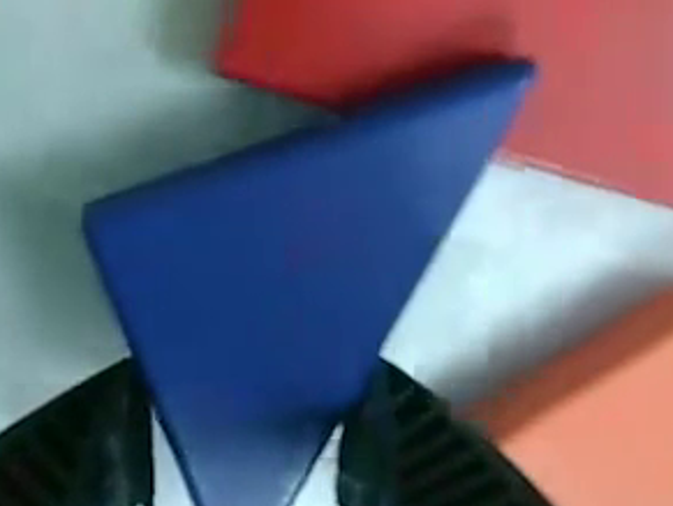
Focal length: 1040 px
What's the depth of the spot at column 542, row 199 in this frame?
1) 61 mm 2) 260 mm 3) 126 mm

3)

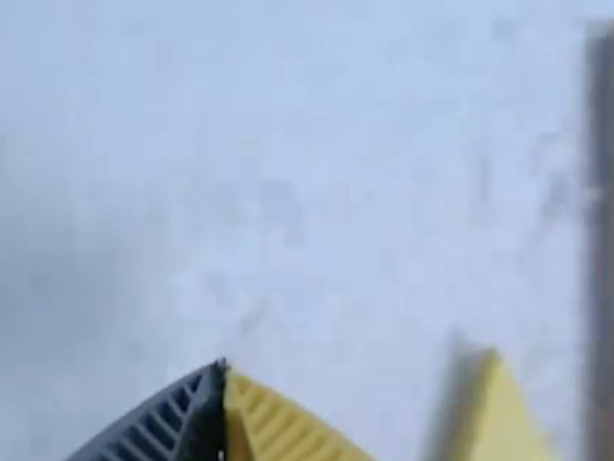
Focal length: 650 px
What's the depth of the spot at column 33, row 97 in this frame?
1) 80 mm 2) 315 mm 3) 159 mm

3)

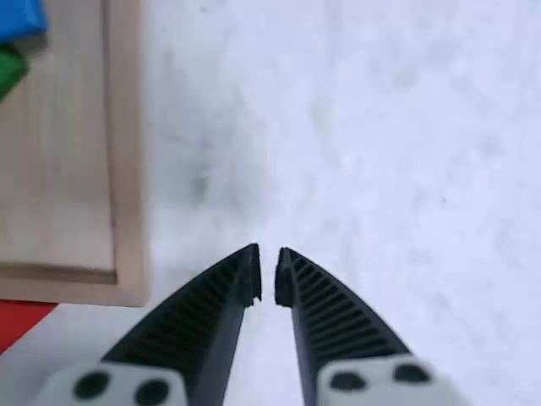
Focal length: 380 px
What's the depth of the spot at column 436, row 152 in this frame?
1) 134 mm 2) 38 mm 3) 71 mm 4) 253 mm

1)

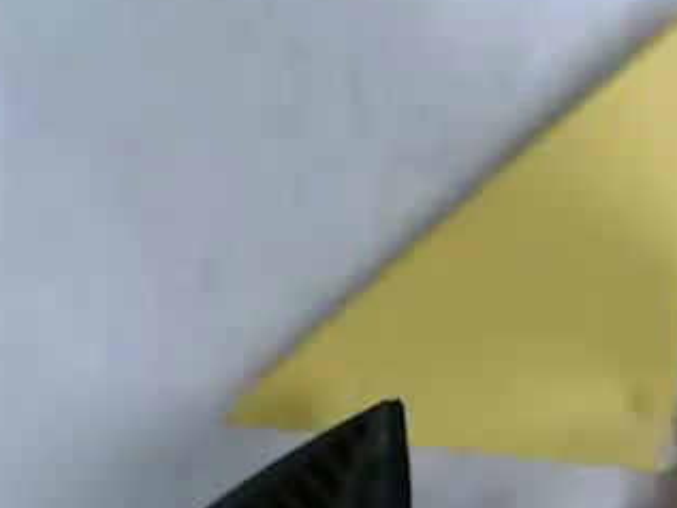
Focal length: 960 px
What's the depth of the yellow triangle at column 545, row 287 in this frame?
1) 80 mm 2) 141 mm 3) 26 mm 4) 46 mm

2)

